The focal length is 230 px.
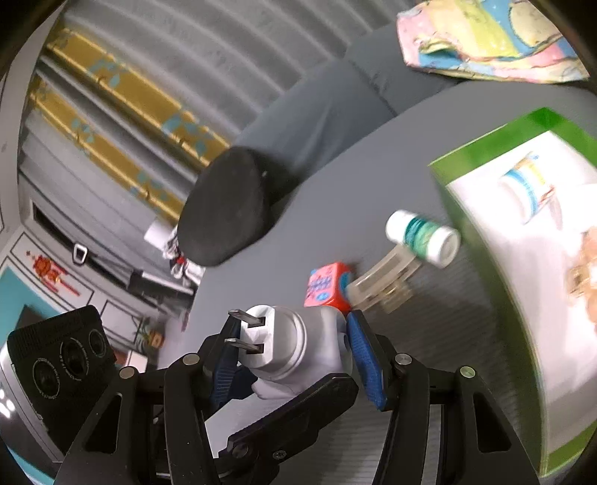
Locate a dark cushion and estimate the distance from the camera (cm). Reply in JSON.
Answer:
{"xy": [228, 205], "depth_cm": 53.9}

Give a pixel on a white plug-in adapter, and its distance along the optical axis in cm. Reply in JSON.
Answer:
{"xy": [287, 343], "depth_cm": 9.6}

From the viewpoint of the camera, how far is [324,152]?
564mm

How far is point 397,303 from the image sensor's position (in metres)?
0.209

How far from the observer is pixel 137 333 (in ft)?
6.413

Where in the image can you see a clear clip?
(384, 284)

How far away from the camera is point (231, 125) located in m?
0.890

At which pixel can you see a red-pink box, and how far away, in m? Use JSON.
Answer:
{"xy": [328, 285], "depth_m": 0.254}

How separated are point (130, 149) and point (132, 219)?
1.747ft

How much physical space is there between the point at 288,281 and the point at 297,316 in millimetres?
257

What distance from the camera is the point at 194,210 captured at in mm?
627

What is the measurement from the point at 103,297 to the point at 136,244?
1.131m

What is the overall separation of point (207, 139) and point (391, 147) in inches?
34.64

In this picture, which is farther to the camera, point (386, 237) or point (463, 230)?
point (386, 237)

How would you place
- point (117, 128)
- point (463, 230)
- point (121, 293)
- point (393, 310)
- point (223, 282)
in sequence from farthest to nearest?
point (121, 293) > point (117, 128) > point (223, 282) > point (393, 310) > point (463, 230)

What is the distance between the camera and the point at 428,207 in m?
0.249

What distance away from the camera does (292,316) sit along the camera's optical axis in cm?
10.4

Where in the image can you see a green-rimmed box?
(522, 261)

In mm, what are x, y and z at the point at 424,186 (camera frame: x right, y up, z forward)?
(177, 97, 274)

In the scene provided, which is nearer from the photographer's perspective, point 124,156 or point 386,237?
point 386,237

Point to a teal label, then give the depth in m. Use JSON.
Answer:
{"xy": [422, 235], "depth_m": 0.193}

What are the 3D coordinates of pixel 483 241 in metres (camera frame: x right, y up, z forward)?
(0.118, 0.009, 0.110)

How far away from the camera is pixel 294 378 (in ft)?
0.321
